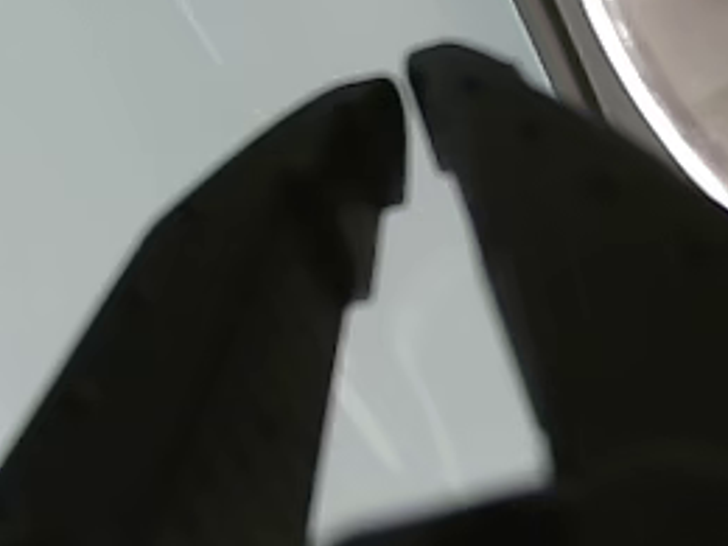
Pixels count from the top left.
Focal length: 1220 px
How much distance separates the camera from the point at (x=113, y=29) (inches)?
22.1
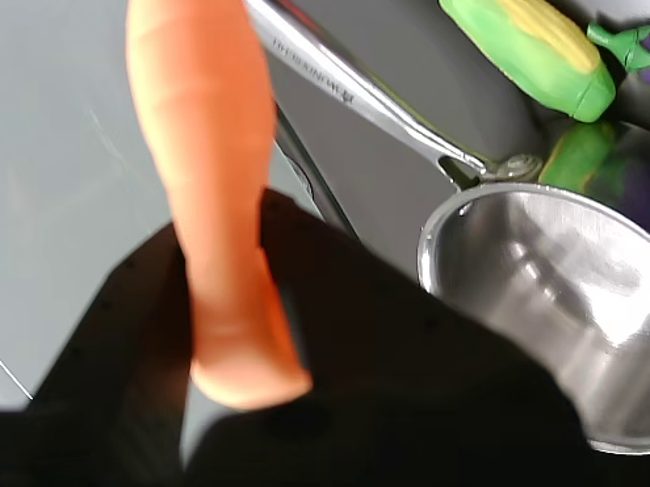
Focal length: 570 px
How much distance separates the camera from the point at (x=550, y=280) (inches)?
15.9
